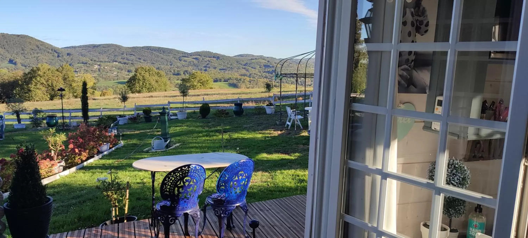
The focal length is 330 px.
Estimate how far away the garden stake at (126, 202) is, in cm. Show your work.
Edges: (128, 181), (125, 222)
Real size ≈ 38.6 cm
Size in pixels = √((128 − 125)² + (222 − 181)²) = 41 px
Depth = focal length × real size / size in pixels = 330 × 38.6 / 41 = 310.7 cm
